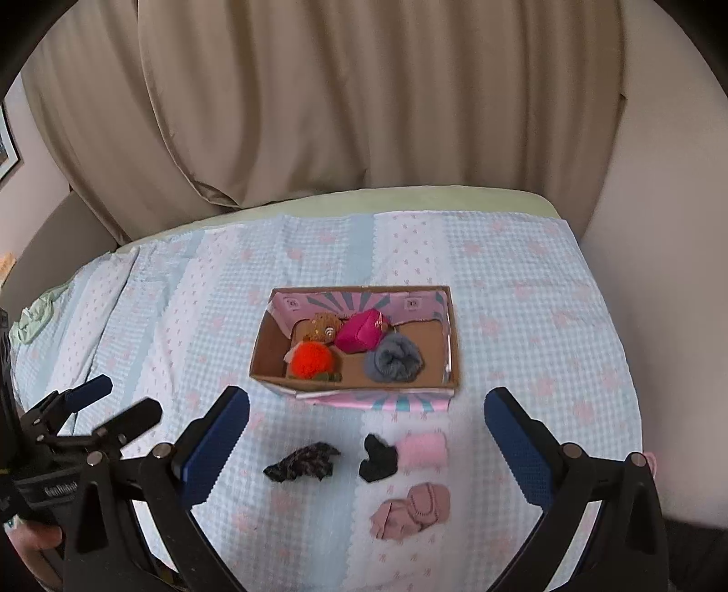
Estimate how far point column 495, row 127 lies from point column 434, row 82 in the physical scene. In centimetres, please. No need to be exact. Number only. 22
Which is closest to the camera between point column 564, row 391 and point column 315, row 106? point column 564, row 391
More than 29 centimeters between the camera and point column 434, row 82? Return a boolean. True
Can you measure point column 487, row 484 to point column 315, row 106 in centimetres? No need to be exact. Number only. 88
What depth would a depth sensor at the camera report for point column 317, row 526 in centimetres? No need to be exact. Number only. 31
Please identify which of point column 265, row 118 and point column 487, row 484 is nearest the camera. point column 487, row 484
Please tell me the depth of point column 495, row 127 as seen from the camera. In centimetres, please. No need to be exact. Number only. 60
